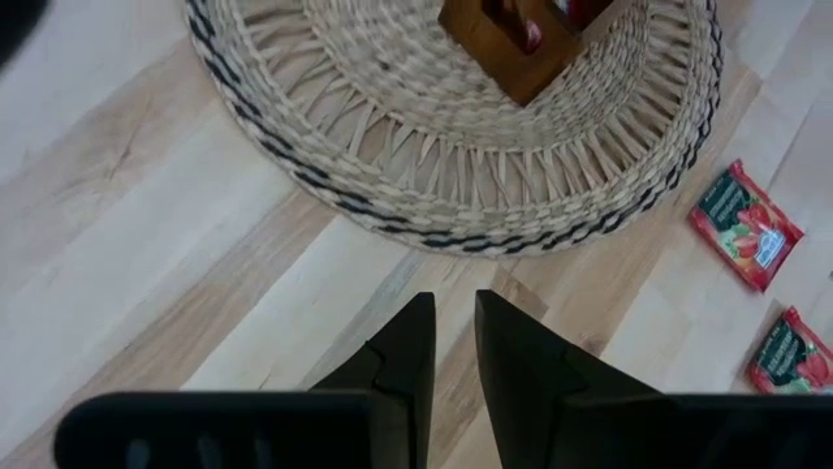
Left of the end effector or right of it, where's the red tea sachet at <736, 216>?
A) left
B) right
B)
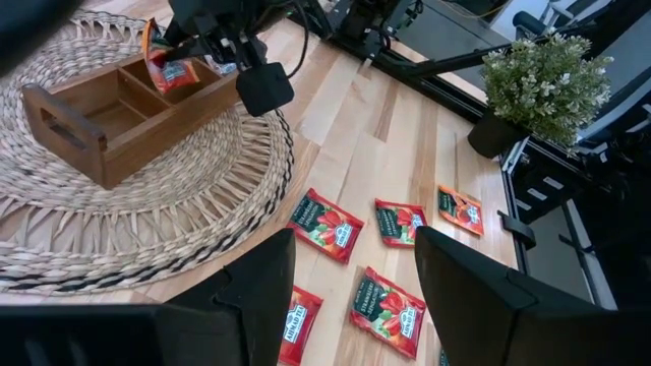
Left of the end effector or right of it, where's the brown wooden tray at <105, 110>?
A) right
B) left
B)
